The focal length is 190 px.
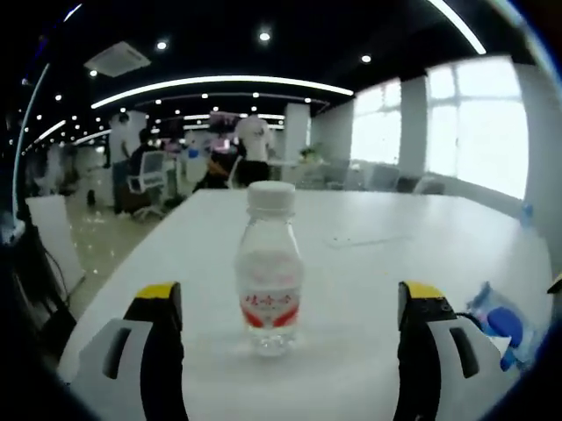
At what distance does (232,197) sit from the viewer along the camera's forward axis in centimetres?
77.7

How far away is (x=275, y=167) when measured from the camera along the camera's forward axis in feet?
9.945

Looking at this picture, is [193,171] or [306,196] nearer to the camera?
[306,196]

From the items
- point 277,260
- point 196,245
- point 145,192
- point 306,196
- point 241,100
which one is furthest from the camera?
point 241,100

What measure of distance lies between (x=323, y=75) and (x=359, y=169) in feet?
7.698

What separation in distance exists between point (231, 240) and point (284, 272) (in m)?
0.313

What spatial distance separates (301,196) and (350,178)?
234.2cm

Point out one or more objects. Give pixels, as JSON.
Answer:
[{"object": "clear bottle", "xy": [270, 272]}]

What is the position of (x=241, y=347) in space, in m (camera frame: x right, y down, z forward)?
(-0.051, 0.157, 0.157)

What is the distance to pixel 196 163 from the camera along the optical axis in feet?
14.008

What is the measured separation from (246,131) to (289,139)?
129.73 inches

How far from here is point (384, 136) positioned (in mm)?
3206

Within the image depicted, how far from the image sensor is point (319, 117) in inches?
240.31

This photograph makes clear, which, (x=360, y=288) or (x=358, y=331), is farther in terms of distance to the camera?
(x=360, y=288)

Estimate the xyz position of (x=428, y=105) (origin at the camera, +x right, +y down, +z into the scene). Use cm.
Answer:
(217.4, -156.2, 197.0)

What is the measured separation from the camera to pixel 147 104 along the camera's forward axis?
3.684 metres

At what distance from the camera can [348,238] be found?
449mm

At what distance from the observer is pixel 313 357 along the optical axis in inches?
5.89
